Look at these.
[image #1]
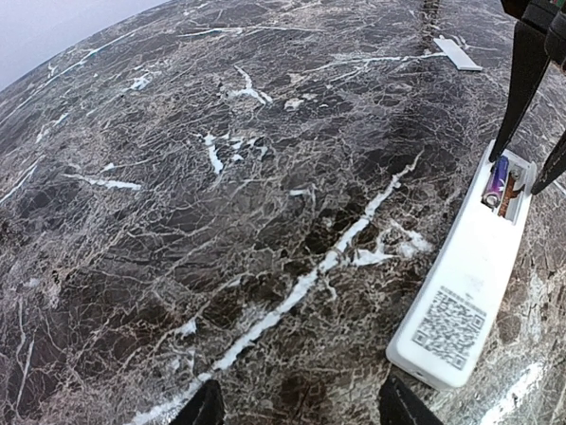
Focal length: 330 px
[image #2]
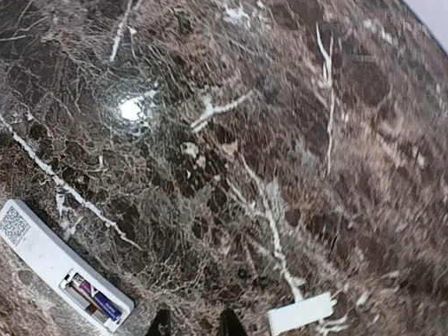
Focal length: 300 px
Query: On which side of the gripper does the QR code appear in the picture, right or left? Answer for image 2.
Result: left
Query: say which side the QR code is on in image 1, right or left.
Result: right
